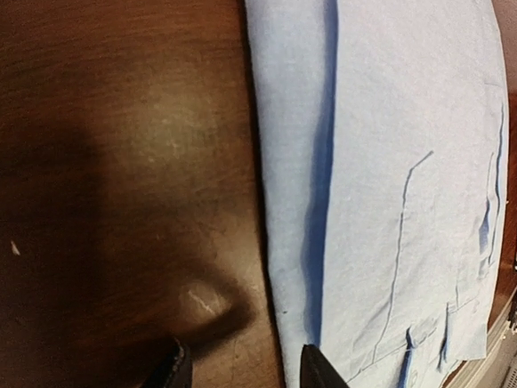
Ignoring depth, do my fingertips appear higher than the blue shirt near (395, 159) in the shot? No.
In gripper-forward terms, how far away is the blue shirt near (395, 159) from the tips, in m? 0.050 metres in the pointing direction.
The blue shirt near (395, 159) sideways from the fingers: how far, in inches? Looks like 2.5 inches right.
